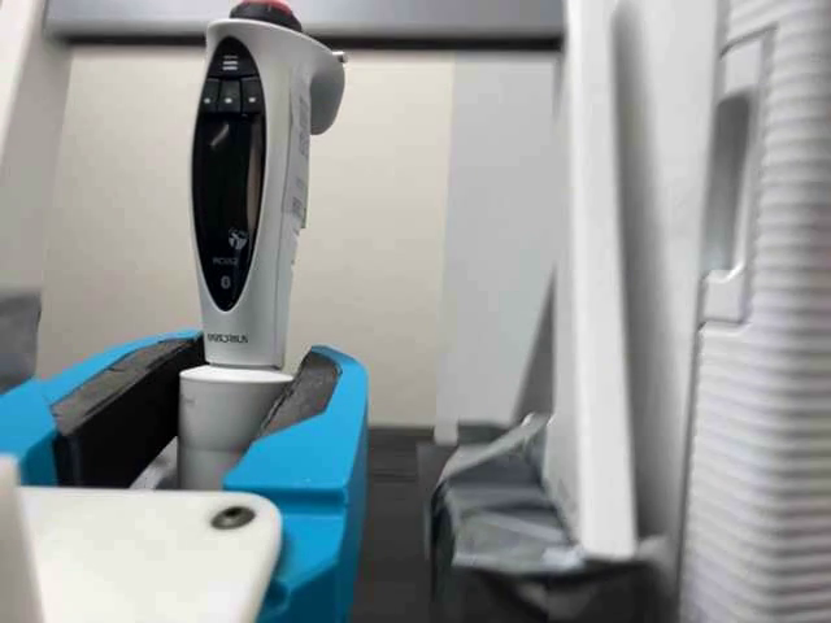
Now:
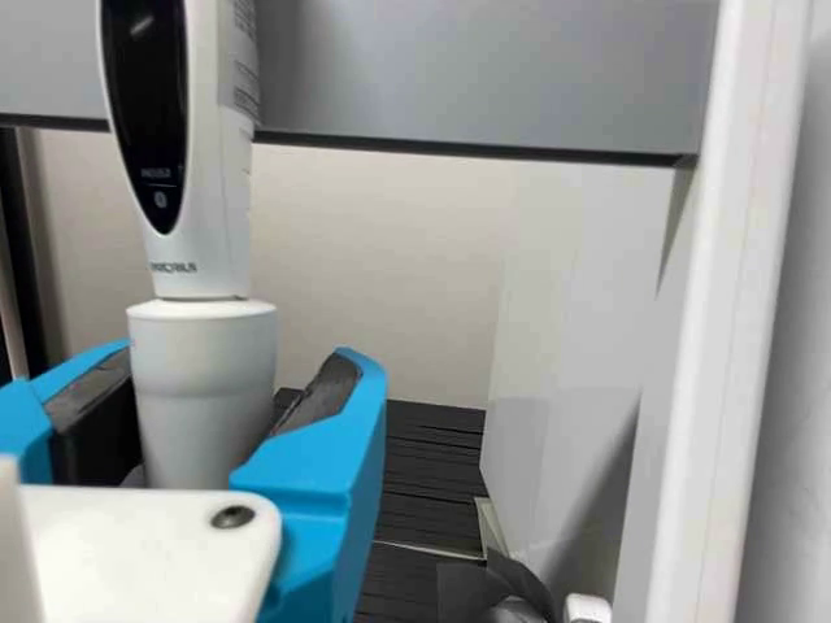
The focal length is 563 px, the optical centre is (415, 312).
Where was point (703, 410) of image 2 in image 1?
[589, 150]
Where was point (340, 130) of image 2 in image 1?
[368, 23]
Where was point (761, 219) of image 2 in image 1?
[606, 52]
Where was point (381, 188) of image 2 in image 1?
[327, 238]
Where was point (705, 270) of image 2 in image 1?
[582, 79]
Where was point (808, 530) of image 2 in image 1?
[661, 247]
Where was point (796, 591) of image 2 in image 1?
[662, 287]
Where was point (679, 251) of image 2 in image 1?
[567, 80]
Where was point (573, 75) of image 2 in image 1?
out of view
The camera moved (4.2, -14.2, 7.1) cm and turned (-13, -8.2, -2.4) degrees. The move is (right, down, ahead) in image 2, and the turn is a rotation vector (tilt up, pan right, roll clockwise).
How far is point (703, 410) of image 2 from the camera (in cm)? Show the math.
Match in image 1: (589, 150)
Lens distortion: small
With the camera's turn undone = (589, 150) rotated by (13, 8.2, 2.4) degrees = (717, -6)
Parallax in y = -6 - 410 = -416 px
Pixels from centre = -6 - 312 = -318 px
Depth = (focal length * move down - pixels from centre * move ahead) / parallax = (563 * (-14.2) - (-318) * 7.1) / (-416) = (-7994.6 - (-2257.8)) / (-416) = -5736.8 / (-416) = 13.8 cm
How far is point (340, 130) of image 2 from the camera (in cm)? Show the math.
Match in image 1: (368, 23)
Lens distortion: small
With the camera's turn undone = (368, 23) rotated by (13, 8.2, 2.4) degrees = (465, -164)
Parallax in y = -164 - 130 = -294 px
Pixels from centre = -164 - 312 = -476 px
Depth = (focal length * move down - pixels from centre * move ahead) / parallax = (563 * (-14.2) - (-476) * 7.1) / (-294) = (-7994.6 - (-3379.6)) / (-294) = -4615 / (-294) = 15.7 cm
